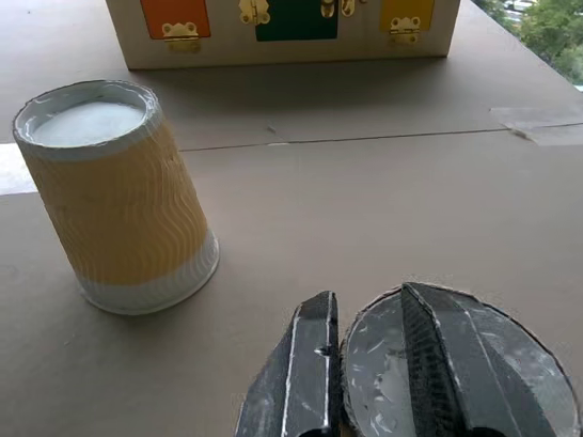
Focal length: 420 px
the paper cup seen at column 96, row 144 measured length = 11 centimeters
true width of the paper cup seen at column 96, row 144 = 6 centimeters
